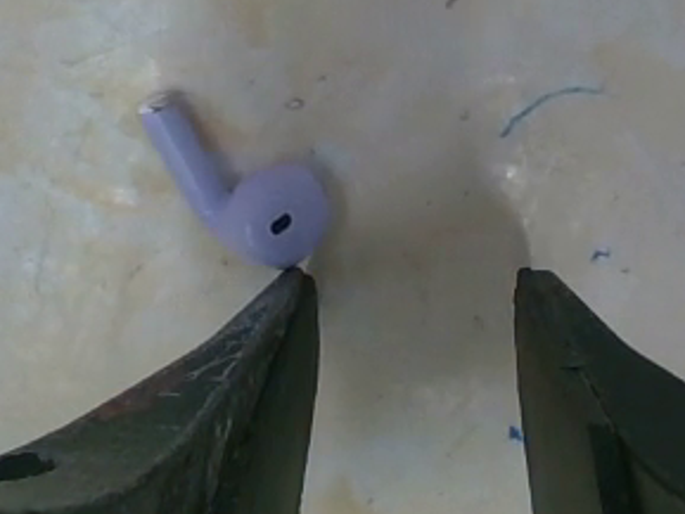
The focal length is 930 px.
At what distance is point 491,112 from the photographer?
14.5 cm

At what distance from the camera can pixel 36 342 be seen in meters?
0.16

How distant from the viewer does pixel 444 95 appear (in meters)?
0.14

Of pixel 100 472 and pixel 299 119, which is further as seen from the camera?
pixel 299 119

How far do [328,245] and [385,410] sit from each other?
3.1 cm

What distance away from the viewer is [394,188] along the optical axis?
14.9 centimetres

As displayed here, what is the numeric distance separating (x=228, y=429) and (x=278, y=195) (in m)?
0.06

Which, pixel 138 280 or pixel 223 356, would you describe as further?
pixel 138 280

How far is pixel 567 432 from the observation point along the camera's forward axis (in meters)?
0.09

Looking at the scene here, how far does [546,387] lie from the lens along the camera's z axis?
0.11m

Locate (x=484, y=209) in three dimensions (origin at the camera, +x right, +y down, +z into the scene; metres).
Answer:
(0.023, -0.008, 0.151)

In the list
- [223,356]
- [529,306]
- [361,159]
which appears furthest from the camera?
[361,159]

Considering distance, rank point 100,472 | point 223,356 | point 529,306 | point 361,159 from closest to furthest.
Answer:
point 100,472
point 223,356
point 529,306
point 361,159

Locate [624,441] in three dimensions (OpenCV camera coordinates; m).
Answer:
(0.024, 0.016, 0.080)

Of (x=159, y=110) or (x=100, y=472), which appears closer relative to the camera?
(x=100, y=472)

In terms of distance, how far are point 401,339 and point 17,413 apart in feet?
0.21

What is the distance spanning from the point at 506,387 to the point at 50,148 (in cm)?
8.4

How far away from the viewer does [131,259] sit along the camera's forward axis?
15.2cm

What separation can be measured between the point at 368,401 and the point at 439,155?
44mm

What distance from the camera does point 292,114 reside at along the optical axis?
145 mm

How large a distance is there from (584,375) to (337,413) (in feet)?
0.23

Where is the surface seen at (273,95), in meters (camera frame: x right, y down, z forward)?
(-0.010, -0.025, 0.144)

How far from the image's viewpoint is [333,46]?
5.57 inches
